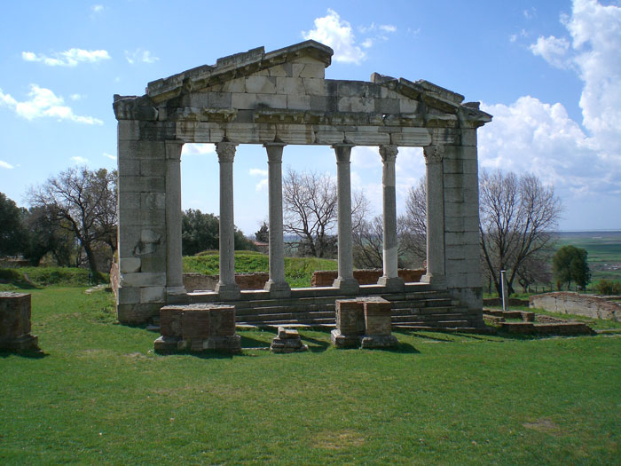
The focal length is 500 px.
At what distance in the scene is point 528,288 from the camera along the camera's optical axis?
5131cm

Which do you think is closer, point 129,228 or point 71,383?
point 71,383

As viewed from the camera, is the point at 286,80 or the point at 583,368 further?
the point at 286,80

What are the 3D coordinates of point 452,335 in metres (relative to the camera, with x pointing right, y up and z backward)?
(4.09, -2.96, -14.33)

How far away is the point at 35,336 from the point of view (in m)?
10.2

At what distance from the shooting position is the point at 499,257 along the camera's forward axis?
123 ft

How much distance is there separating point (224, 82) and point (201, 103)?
0.93 meters

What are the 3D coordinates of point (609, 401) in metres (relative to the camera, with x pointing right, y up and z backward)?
(4.65, -2.63, -7.77)

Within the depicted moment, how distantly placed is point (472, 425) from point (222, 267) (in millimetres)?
9803

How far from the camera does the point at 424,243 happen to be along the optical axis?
39.5 m

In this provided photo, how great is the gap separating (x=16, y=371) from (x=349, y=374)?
5769mm

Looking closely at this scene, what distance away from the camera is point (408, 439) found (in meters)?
6.12

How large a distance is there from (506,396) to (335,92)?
10.8 m

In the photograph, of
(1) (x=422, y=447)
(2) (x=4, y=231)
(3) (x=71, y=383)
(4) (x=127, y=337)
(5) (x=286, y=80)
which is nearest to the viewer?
(1) (x=422, y=447)

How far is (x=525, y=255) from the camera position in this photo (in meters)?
36.6

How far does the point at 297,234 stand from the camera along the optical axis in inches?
1574

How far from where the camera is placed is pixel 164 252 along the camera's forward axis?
1456 cm

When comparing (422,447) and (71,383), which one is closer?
(422,447)

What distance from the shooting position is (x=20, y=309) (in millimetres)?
9969

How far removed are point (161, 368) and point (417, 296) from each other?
29.7 feet

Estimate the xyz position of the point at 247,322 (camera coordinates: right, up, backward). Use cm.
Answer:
(-180, -254, -1413)

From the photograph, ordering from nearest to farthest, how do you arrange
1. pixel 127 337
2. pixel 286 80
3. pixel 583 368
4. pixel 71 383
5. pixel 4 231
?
pixel 71 383
pixel 583 368
pixel 127 337
pixel 286 80
pixel 4 231

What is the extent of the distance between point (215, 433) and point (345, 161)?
11034 mm
